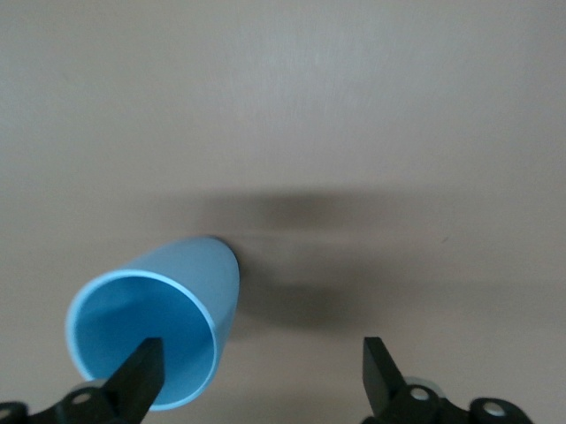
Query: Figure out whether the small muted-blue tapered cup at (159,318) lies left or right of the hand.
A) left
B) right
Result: A
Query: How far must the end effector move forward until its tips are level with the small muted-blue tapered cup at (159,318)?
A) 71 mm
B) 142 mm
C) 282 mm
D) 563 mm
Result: A
